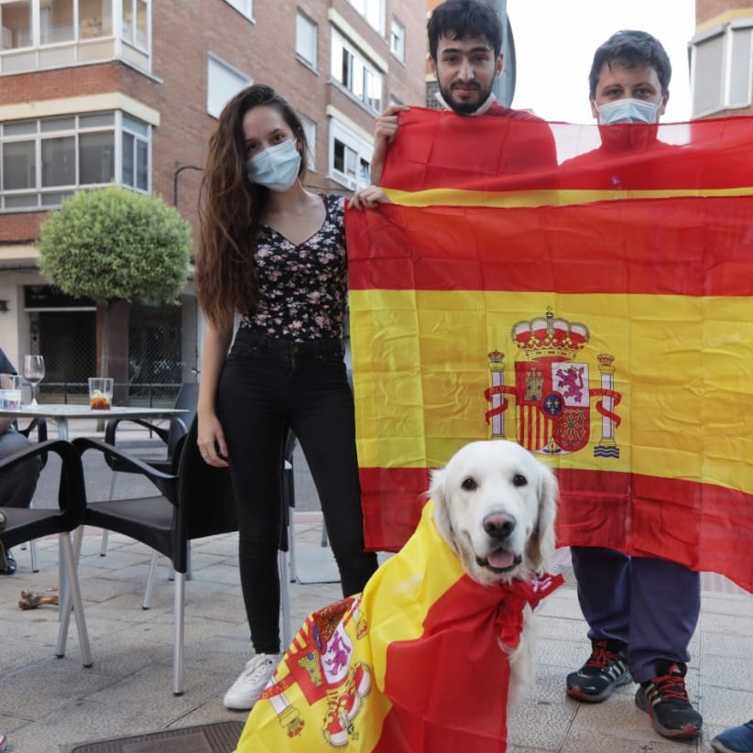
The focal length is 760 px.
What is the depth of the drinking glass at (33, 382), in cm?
495.7
